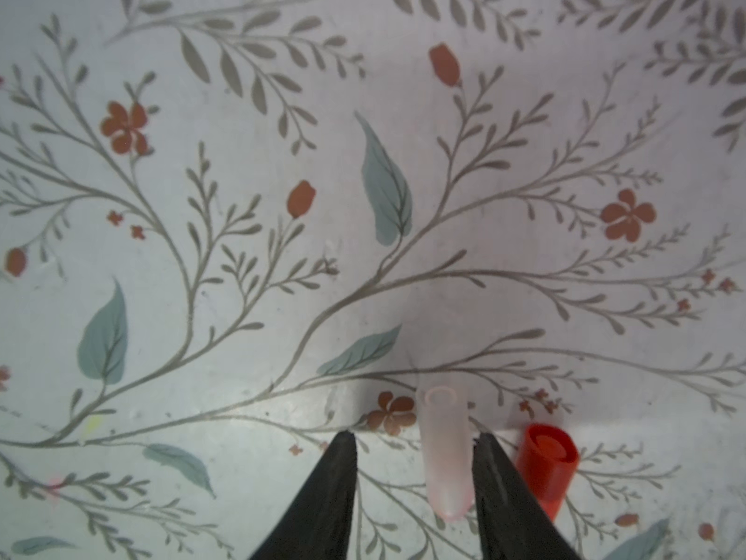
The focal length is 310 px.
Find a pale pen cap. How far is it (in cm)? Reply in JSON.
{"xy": [445, 456], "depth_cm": 9.8}
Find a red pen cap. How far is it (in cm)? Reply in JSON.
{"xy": [547, 465], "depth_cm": 9.1}
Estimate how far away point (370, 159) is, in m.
0.085
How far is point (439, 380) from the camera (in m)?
0.100
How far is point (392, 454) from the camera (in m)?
0.106
